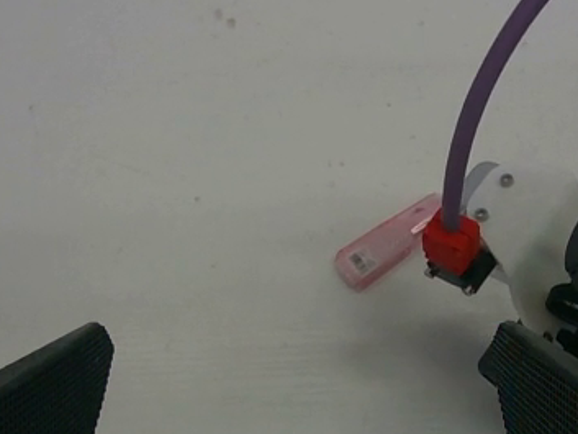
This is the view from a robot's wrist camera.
How far does point <315, 253> lie from the point of view of this shot? No need to be exact.
around 39 cm

delta depth point <464, 352> vs point <536, 203>? No need to be exact.
around 12 cm

How much distance separates the camera from point <339, 411>? No need to be exact.
around 36 cm

How far off is point <460, 10> from whoever took this picture? No need to be exact.
around 46 cm

Tell me if point <167, 2> is beyond 100 cm from the camera.
no

Quick check: how far is point <315, 253> from point <536, 203>? No need to be exact.
around 17 cm

